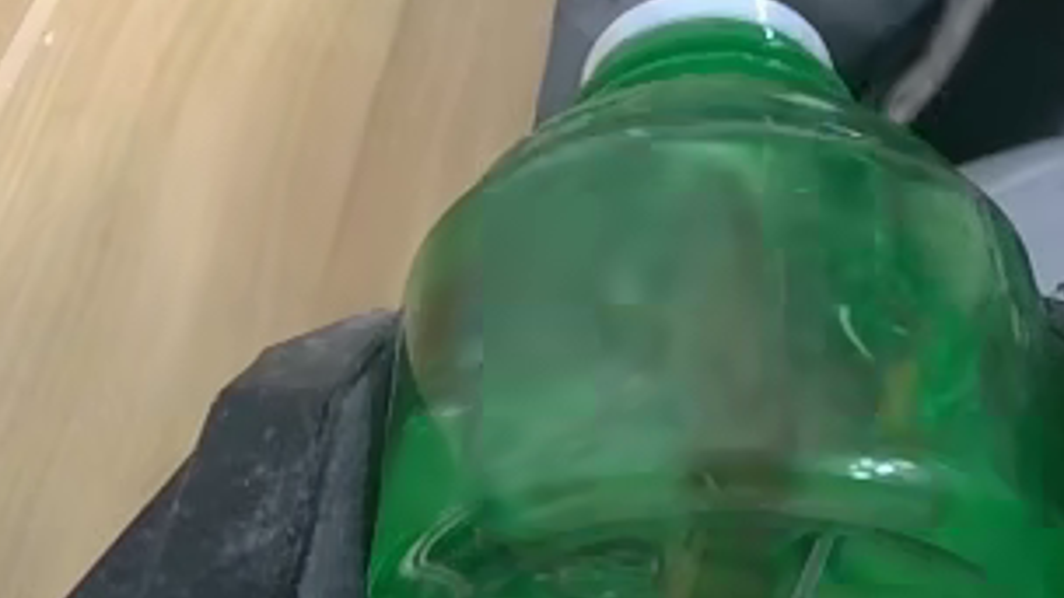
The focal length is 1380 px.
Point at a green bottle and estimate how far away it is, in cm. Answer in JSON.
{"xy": [722, 526], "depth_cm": 7.2}
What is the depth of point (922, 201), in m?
0.087
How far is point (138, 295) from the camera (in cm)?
23.2
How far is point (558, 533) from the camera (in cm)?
7.3
